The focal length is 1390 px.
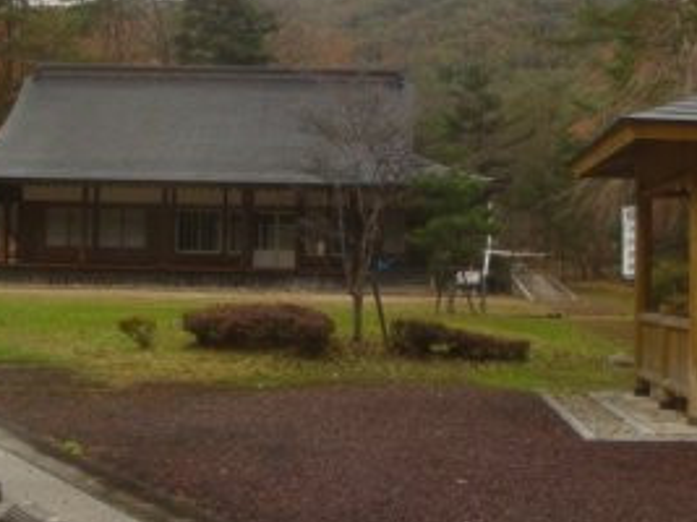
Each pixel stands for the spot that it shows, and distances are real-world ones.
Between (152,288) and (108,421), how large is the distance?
2013 centimetres

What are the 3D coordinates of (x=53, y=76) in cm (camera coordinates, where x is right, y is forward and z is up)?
(-807, 3868, 508)

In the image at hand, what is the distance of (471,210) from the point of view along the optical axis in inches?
965

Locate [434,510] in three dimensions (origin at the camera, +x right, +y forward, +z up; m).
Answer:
(0.47, 7.53, -1.34)

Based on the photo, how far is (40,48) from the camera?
45.5 meters

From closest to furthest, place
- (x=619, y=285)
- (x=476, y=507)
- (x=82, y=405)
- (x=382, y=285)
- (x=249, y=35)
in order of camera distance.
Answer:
(x=476, y=507) < (x=82, y=405) < (x=382, y=285) < (x=619, y=285) < (x=249, y=35)

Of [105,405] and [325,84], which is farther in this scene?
[325,84]

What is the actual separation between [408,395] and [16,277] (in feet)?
66.5

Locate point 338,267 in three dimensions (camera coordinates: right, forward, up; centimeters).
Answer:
(-23, 3266, -14)

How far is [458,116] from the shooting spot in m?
42.7

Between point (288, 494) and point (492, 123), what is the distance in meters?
35.5

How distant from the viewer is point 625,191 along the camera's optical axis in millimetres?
28250

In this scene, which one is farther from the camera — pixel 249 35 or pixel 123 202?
pixel 249 35

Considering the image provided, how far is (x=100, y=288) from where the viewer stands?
30.8m

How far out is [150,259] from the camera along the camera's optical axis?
33952mm

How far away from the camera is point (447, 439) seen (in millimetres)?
10348

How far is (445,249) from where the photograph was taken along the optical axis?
25215 millimetres

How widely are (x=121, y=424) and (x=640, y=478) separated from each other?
14.7ft

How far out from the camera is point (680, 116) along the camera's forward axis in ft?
33.8

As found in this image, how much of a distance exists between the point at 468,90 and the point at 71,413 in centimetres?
3193

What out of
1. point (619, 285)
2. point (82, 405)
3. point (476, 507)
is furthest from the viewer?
point (619, 285)

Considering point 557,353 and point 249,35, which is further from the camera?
point 249,35

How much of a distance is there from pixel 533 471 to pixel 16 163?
27183 mm
